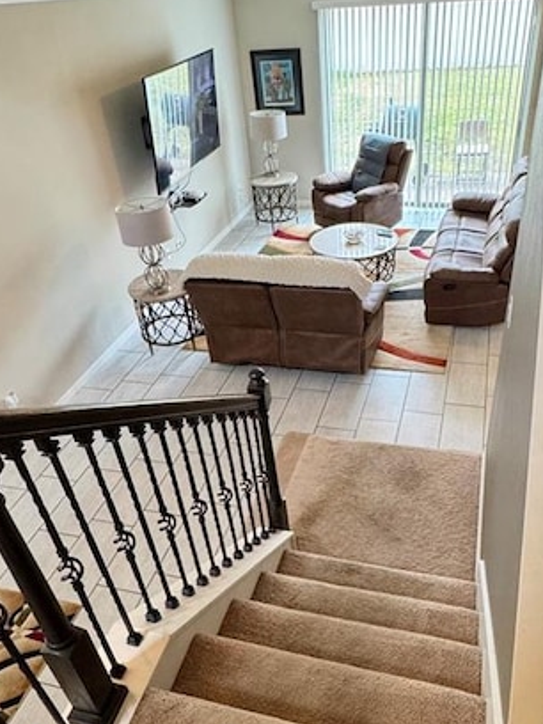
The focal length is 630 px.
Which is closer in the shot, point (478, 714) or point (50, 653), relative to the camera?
point (50, 653)

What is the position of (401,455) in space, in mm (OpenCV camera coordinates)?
(800, 579, 3751)

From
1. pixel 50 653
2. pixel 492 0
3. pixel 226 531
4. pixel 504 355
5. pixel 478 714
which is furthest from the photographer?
pixel 492 0

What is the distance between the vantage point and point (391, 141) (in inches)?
280

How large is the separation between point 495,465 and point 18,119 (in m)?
3.73

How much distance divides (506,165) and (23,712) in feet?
23.7

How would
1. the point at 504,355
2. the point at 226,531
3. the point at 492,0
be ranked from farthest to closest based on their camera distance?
the point at 492,0 → the point at 226,531 → the point at 504,355

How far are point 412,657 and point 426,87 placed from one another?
6.83 metres

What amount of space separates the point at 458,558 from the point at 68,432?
235 cm

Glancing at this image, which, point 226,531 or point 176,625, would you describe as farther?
point 226,531

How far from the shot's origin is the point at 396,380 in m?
4.68

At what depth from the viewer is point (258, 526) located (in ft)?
9.51

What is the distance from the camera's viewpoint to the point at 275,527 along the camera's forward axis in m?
3.02

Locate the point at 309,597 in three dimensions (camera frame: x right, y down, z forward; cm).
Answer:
(16, 94, 242)

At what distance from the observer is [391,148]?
23.1ft

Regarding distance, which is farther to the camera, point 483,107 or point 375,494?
point 483,107

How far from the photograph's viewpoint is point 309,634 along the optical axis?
6.67 ft

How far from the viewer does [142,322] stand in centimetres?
526

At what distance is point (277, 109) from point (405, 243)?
7.87 feet

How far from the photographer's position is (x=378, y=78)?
7.40m

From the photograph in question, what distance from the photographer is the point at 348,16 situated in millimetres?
7183

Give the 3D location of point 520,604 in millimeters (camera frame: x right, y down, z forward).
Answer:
(456, 444, 1097)

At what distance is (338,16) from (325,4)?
0.22 metres
